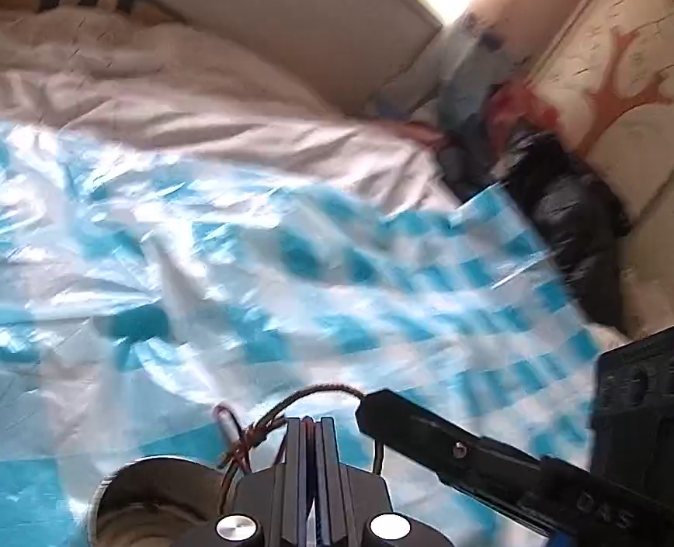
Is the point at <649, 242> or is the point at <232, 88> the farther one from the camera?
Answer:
point at <649, 242>
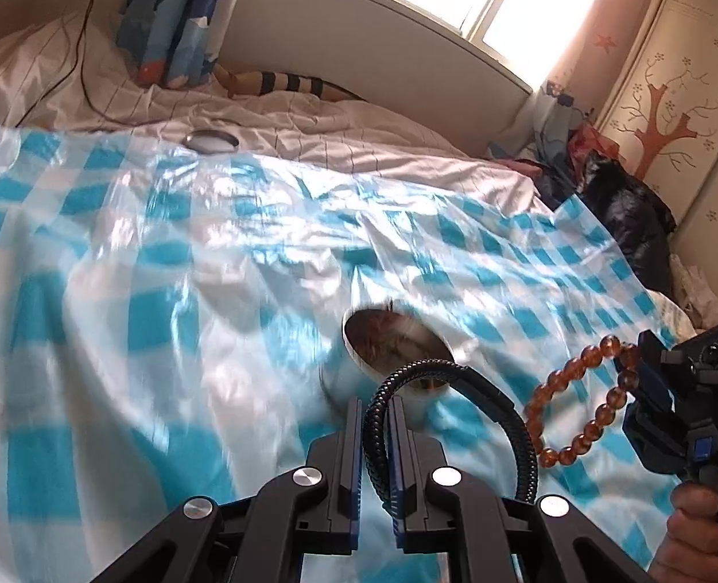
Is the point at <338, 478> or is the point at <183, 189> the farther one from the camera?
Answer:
point at <183, 189>
